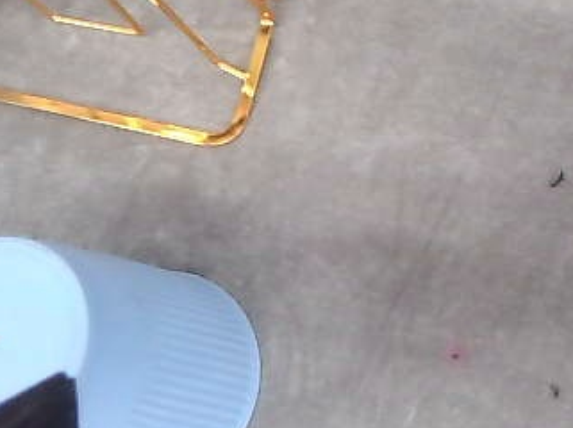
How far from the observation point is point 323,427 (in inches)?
11.82

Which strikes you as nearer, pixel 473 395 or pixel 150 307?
pixel 150 307

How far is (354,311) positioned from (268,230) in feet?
0.16

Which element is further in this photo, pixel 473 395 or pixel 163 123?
pixel 163 123

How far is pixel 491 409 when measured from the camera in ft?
0.94

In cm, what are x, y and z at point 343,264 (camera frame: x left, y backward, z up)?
(-2.2, -31.6, -2.0)

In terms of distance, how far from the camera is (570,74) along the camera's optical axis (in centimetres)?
31.4

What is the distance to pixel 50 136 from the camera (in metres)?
0.37

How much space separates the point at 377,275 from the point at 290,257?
0.119 ft

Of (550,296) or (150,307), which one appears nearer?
(150,307)

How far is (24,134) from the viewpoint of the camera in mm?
371

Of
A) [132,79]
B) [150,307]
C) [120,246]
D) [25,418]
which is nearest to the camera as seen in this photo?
[25,418]

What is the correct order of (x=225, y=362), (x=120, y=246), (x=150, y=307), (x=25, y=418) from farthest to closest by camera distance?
1. (x=120, y=246)
2. (x=225, y=362)
3. (x=150, y=307)
4. (x=25, y=418)

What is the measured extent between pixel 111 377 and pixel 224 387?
0.224ft

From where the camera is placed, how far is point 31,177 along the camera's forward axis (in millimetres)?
364

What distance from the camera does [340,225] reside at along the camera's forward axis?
32.1cm

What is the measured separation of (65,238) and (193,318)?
10.1 cm

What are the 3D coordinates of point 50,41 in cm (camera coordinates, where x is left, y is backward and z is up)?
(10.6, -38.3, 7.9)

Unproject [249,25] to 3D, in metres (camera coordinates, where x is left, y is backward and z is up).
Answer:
(0.016, -0.358, 0.083)

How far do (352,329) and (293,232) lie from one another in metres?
0.05

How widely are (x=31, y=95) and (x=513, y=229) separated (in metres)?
0.22

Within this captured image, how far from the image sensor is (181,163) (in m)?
0.35

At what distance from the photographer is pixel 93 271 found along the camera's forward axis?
0.23 meters
